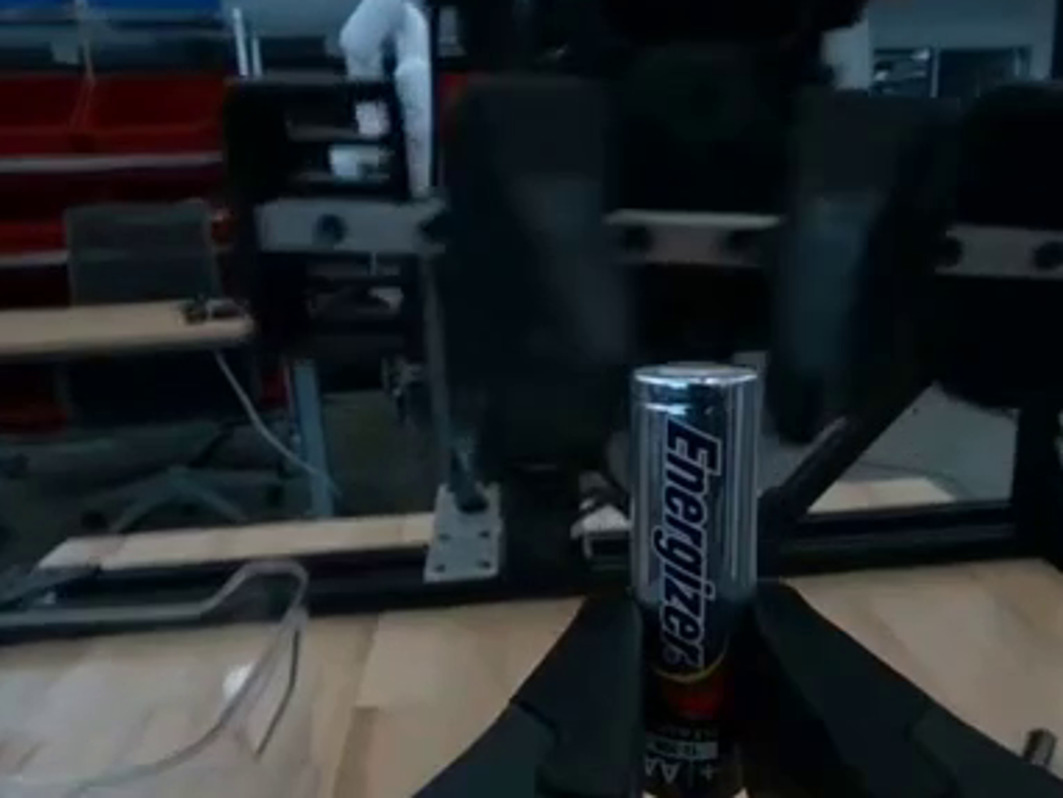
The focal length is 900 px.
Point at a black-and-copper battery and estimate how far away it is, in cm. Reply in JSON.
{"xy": [697, 399], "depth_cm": 9.2}
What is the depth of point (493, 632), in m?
0.580
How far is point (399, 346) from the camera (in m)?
0.196
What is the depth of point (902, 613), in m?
0.585
